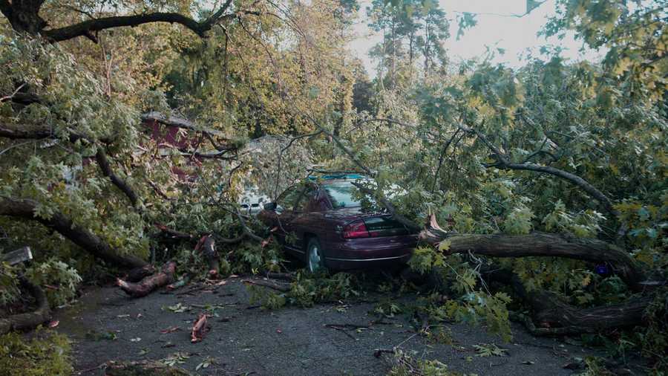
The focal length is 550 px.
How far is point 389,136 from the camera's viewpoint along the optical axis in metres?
8.10

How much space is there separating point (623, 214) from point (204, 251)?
630 cm

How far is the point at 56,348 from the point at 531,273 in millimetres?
4551

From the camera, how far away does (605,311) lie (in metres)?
4.81

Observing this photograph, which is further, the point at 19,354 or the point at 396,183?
the point at 396,183

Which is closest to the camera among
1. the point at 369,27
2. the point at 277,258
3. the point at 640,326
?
the point at 640,326

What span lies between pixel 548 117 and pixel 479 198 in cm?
174

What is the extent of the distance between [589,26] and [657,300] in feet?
7.17

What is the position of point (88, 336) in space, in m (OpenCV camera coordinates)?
(-2.59, 1.56, 5.80)

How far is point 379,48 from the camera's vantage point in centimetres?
4716

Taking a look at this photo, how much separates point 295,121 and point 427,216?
17.9 feet

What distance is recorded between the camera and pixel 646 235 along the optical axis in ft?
14.3

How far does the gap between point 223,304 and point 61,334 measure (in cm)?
201

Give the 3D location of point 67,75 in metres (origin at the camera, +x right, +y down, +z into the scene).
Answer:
(-3.39, -1.43, 6.98)

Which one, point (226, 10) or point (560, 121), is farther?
point (226, 10)

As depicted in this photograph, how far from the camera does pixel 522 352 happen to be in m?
5.07

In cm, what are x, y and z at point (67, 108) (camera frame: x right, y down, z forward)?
(-331, -98, 682)

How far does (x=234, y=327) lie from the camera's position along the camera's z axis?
615 cm

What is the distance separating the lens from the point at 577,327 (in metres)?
5.06

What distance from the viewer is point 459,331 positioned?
5.74 meters

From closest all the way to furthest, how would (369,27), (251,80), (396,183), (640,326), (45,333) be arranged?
(640,326), (45,333), (396,183), (251,80), (369,27)

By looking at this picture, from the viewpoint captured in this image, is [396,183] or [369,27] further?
[369,27]

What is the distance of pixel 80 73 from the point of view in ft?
24.0
